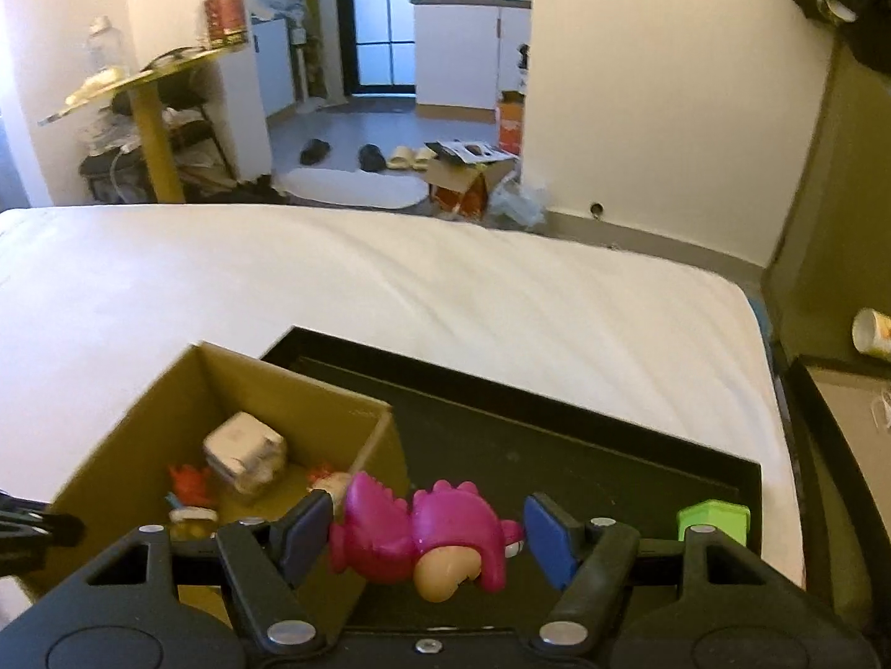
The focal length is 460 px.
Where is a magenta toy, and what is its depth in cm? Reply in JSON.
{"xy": [451, 537], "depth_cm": 12.0}
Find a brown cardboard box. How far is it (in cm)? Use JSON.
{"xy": [330, 425], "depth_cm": 26.8}
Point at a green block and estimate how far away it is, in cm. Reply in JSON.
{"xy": [730, 517], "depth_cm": 23.6}
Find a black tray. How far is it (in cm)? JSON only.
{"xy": [506, 439], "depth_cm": 34.7}
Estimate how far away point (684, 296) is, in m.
0.457
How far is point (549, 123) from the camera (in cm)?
121.4
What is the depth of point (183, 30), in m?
1.142
